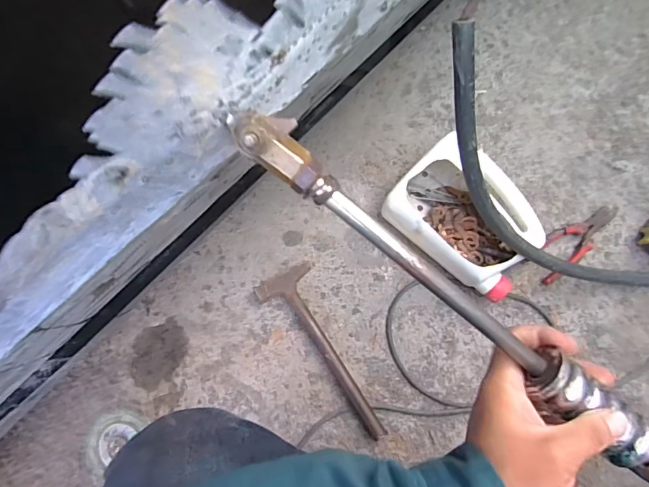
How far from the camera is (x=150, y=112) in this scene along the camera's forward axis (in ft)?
0.771

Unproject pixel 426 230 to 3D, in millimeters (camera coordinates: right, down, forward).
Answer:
(150, -19, 631)

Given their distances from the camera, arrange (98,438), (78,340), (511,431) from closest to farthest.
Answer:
(511,431) < (78,340) < (98,438)

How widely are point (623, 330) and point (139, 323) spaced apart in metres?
0.774

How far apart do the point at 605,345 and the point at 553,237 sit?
187 millimetres

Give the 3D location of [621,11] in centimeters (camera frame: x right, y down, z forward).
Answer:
(55.2, -43.1, 77.5)

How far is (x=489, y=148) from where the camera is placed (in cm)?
74.4

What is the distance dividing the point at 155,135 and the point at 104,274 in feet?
0.354

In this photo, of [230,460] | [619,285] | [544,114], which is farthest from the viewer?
[544,114]

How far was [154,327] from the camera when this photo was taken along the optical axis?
72.8cm

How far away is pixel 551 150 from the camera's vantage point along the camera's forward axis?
734 mm

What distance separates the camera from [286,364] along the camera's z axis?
0.696 m

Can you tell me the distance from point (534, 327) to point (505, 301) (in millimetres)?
396

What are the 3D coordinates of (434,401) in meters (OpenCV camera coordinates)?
(0.172, 0.245, 0.666)

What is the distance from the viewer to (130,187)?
10.25 inches

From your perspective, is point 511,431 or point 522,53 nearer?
point 511,431

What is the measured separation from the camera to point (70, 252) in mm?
267

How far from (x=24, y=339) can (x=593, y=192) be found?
31.11 inches

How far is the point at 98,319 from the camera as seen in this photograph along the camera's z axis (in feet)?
1.305

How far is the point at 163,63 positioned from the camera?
0.727 feet

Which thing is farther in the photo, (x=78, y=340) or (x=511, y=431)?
(x=78, y=340)

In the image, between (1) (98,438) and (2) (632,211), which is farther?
(2) (632,211)

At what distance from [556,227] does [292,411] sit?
52.0cm
